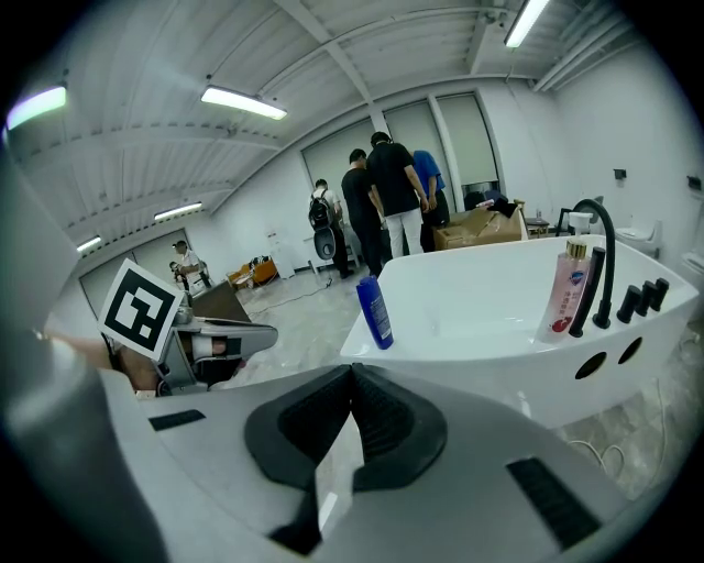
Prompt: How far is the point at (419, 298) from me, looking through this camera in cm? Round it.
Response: 94 centimeters.

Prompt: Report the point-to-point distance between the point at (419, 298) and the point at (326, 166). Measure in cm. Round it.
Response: 323 centimeters.

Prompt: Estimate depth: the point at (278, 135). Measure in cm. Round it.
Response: 243 centimeters.

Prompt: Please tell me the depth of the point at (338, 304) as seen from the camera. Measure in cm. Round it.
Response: 190 centimeters.

